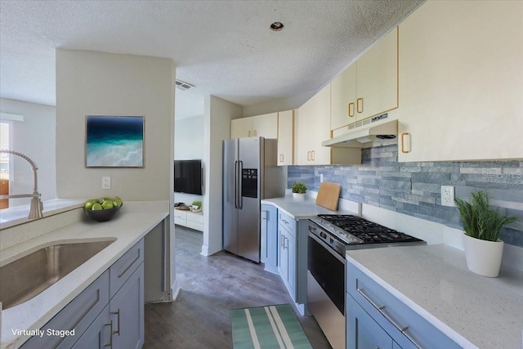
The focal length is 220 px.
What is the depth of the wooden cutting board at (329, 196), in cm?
248.6
